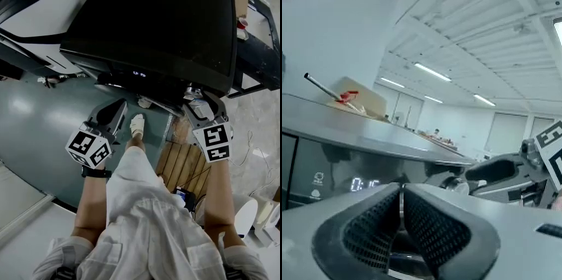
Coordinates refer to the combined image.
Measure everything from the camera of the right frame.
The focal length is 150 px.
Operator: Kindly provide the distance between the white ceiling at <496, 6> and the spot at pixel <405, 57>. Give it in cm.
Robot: Best guess: 282 centimetres.
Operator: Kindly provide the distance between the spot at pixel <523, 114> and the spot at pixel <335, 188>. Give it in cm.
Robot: Best guess: 626 centimetres.
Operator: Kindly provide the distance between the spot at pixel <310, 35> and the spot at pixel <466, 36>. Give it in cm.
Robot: Best guess: 239 centimetres.
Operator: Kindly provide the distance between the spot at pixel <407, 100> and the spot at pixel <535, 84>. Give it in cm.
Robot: Best guess: 399 centimetres.
